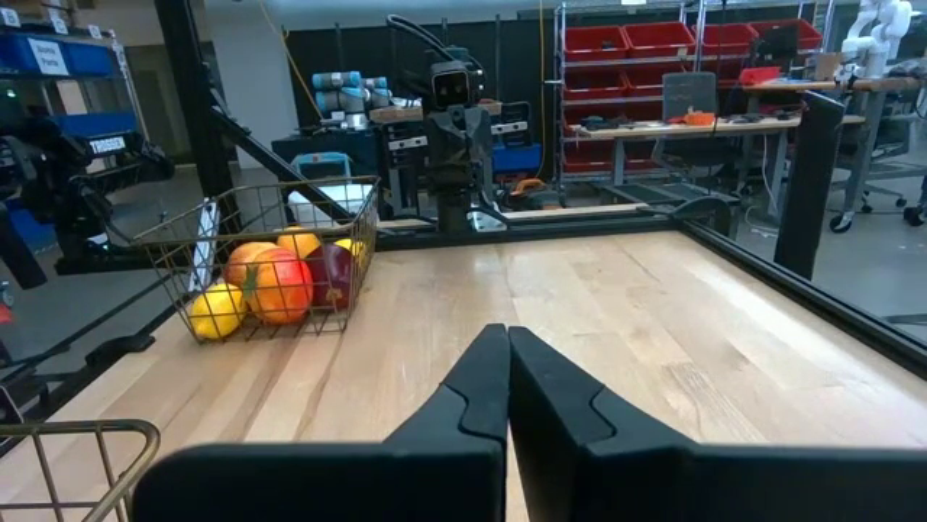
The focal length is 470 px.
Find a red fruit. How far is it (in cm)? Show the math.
Location: (329, 260)
Endpoints: (329, 244), (329, 306)
Size in pixels = 306 − 244 = 62 px
Real size ≈ 7.5 cm
Distance from the camera = focal length × real size / size in pixels = 470 × 7.5 / 62 = 56.9 cm
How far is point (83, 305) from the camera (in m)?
2.788
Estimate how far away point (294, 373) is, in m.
0.436
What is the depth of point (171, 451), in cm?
34.6
